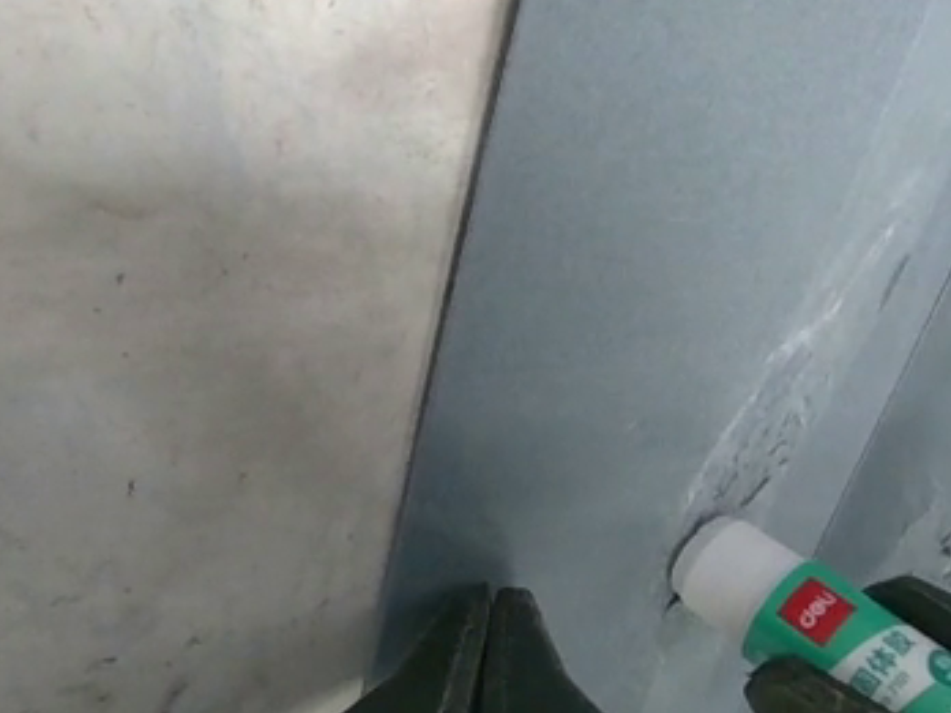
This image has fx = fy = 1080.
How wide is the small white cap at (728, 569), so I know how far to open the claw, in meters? roughly 0.016 m
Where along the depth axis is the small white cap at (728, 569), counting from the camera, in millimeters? roughly 173 mm
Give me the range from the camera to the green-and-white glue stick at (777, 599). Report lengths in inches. roughly 6.5 in
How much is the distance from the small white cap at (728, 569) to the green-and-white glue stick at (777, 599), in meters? roughly 0.010 m
